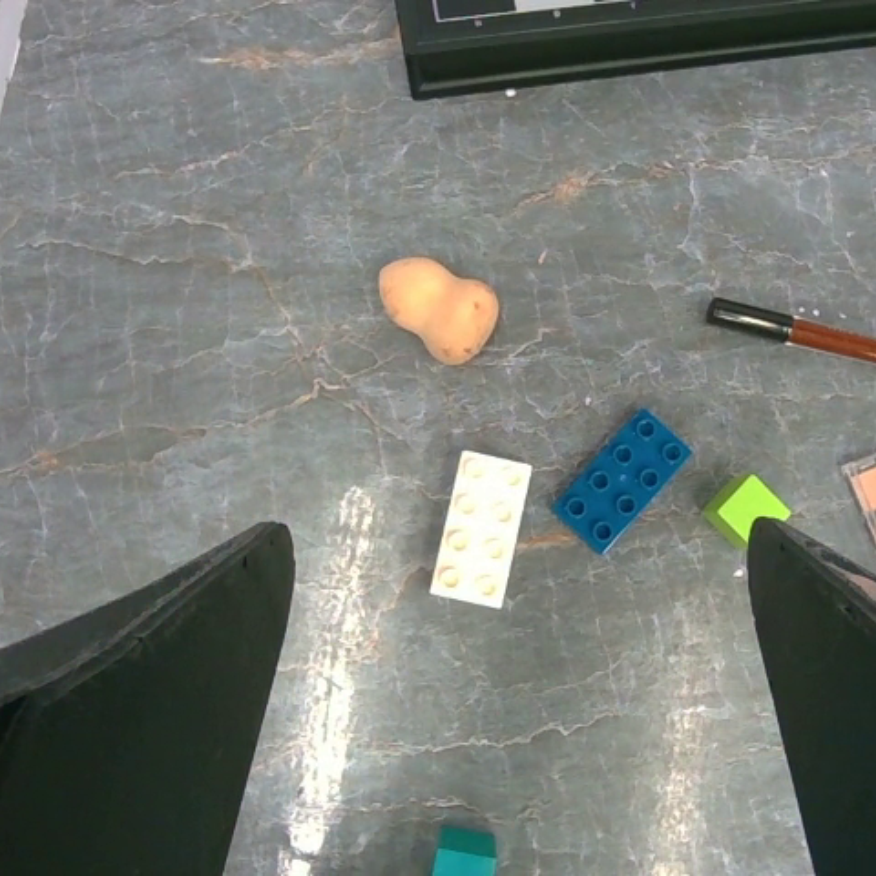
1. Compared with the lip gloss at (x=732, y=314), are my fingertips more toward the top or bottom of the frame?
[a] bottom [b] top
[a] bottom
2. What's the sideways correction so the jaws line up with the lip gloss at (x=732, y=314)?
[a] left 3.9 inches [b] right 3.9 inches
[b] right 3.9 inches
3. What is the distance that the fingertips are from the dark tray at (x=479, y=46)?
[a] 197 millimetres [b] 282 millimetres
[b] 282 millimetres
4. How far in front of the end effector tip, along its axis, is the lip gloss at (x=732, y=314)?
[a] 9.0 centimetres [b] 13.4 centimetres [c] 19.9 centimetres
[c] 19.9 centimetres
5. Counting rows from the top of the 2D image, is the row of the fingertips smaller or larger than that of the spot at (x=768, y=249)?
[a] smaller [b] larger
[b] larger
